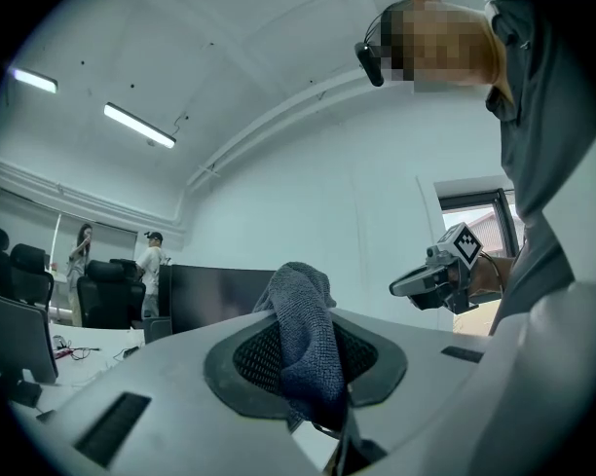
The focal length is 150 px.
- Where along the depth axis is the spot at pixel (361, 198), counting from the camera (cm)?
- 112.8 centimetres
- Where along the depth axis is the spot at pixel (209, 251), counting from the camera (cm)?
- 223.9 centimetres
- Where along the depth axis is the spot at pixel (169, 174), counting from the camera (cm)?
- 236.8 centimetres
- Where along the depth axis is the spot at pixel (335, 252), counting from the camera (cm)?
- 116.8 centimetres
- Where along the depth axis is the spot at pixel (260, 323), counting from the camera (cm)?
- 8.2 centimetres
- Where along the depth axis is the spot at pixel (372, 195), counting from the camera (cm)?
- 108.5 centimetres
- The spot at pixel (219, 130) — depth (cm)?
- 191.5 centimetres
